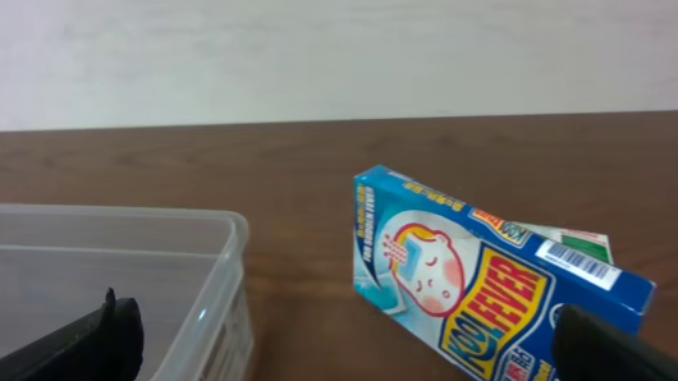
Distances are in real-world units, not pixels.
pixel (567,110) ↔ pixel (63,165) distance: 0.69 m
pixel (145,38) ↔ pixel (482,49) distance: 0.45 m
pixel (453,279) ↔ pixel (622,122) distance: 0.47 m
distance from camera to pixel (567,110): 0.58 m
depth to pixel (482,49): 0.54 m
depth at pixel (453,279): 0.24 m
